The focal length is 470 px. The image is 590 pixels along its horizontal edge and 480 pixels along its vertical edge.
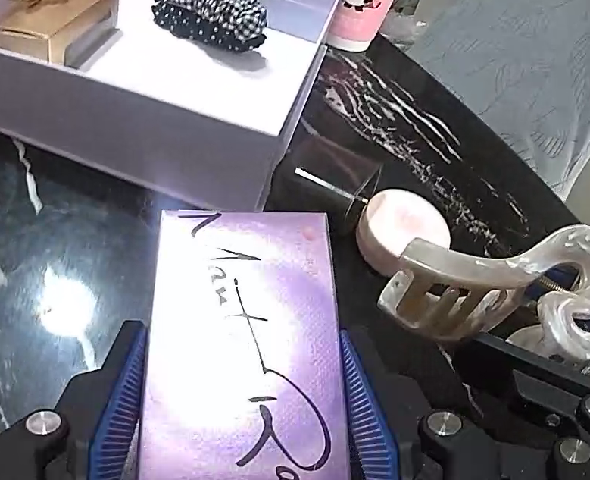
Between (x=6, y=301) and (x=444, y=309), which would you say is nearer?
(x=444, y=309)

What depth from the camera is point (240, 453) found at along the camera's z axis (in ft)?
0.323

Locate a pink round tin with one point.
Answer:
(397, 235)

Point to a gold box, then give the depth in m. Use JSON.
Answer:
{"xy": [58, 22], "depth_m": 0.243}

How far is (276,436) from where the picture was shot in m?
0.102

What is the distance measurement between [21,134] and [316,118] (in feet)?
0.633

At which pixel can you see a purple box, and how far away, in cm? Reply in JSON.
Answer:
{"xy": [245, 368], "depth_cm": 11.0}

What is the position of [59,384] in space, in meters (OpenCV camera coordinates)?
(-0.092, 0.059, 0.161)

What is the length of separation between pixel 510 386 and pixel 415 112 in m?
0.278

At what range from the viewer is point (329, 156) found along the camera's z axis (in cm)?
23.6

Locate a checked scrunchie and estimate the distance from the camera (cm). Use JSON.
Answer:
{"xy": [210, 10], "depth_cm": 29.6}

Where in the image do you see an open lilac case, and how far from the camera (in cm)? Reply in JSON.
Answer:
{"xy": [119, 125], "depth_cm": 20.8}

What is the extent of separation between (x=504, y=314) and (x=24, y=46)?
289mm

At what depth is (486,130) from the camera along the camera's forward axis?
1.242ft

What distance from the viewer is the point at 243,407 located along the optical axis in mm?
104

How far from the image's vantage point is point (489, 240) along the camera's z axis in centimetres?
28.6

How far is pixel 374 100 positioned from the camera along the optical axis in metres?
0.350

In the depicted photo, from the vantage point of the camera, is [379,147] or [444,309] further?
[379,147]

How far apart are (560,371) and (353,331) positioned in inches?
2.55

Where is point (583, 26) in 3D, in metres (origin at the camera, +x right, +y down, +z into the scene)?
(0.557, -0.383, 0.684)

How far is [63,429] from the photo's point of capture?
0.072 meters

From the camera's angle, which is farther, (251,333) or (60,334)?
(60,334)
